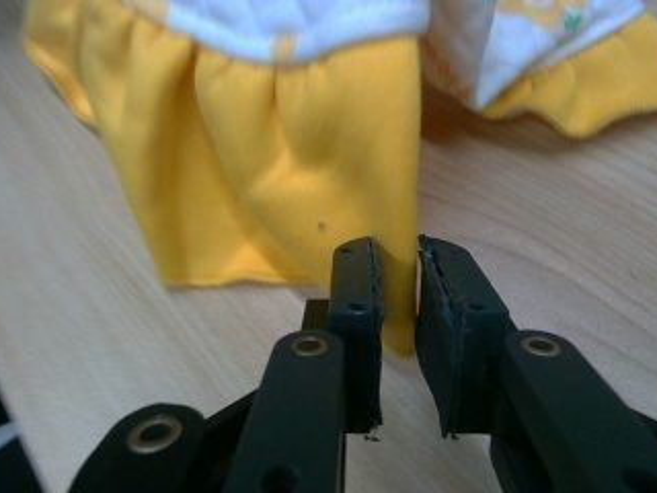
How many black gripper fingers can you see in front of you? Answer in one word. Two
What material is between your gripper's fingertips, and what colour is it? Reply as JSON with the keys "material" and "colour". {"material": "fabric", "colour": "yellow"}
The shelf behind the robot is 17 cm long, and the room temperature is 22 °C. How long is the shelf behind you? The shelf behind me is 17 cm long.
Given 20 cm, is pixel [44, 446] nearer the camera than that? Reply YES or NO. YES.
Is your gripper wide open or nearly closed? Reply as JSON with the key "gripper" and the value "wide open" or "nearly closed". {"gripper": "nearly closed"}
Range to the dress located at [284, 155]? 10.9 cm.
